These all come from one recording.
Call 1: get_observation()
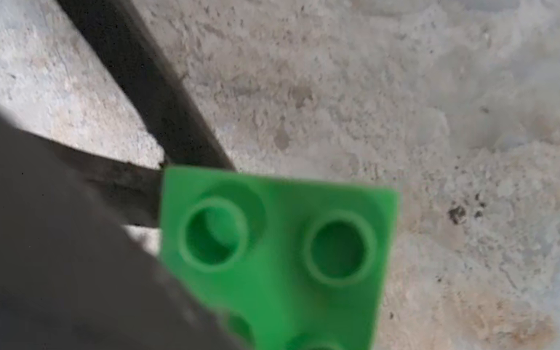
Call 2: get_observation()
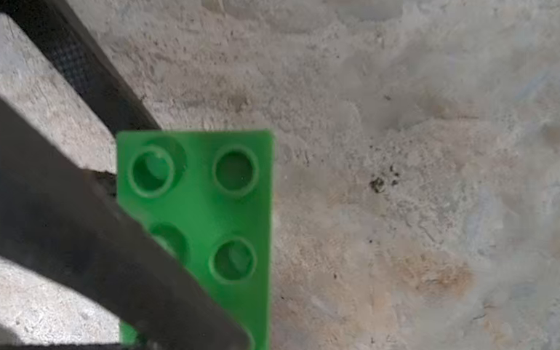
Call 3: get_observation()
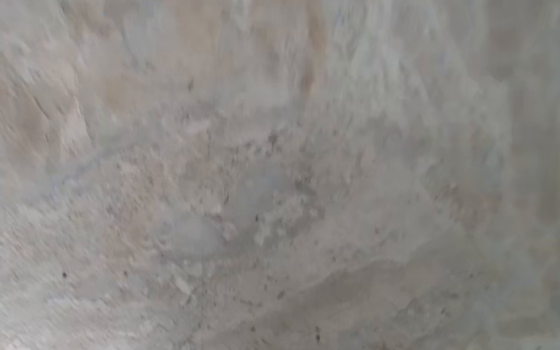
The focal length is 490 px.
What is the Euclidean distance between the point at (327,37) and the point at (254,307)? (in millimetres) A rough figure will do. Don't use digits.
Eighty millimetres.
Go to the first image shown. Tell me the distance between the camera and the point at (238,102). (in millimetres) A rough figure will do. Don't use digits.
One hundred sixty-four millimetres.
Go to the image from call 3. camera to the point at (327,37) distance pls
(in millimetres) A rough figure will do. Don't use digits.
One hundred sixty-three millimetres.
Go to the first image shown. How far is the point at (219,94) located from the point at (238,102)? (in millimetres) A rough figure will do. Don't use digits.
Seven millimetres.
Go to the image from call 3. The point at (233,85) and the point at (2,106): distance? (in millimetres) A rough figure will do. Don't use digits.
Seventy-three millimetres.
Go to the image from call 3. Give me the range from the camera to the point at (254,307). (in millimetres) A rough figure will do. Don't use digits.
One hundred fifty-six millimetres.
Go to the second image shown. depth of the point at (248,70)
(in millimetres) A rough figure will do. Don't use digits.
Two hundred millimetres.
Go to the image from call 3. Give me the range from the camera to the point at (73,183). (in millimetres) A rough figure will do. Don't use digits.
One hundred fifty-one millimetres.
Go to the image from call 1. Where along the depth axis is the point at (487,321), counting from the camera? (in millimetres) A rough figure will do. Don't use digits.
One hundred seventy-two millimetres.
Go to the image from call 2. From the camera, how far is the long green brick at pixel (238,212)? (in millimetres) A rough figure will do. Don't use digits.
Ninety-nine millimetres.
